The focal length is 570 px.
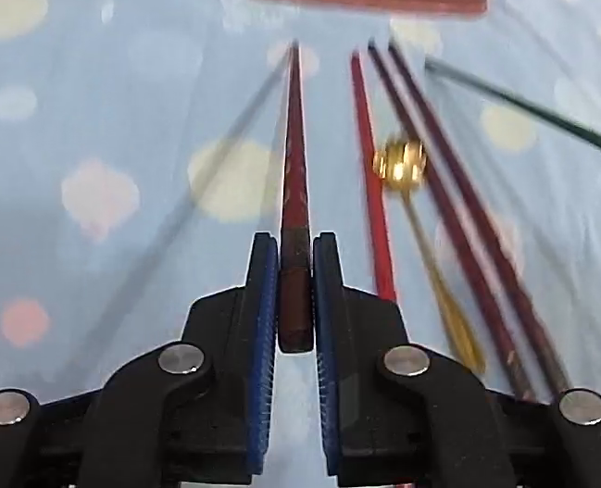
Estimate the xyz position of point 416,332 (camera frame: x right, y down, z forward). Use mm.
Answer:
(47, 38, 232)

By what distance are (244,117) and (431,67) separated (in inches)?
4.83

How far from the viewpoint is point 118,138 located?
25.6 centimetres

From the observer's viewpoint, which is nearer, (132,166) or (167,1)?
(132,166)

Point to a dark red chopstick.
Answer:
[294,166]

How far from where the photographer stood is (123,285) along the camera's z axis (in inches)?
8.69

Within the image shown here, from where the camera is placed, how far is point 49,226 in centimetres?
22.7

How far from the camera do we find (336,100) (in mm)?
294

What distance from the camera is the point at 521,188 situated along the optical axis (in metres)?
0.283

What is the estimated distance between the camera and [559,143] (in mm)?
306

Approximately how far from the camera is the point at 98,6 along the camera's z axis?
30.0cm

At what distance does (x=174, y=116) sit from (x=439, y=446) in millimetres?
232

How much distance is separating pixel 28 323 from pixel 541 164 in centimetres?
26.5

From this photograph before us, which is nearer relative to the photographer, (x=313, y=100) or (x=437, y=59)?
(x=313, y=100)

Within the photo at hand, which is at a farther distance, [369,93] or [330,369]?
[369,93]

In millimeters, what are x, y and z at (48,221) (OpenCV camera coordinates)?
(-107, -5, 227)

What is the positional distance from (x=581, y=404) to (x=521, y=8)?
0.387 metres

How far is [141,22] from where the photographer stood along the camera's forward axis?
0.981 ft
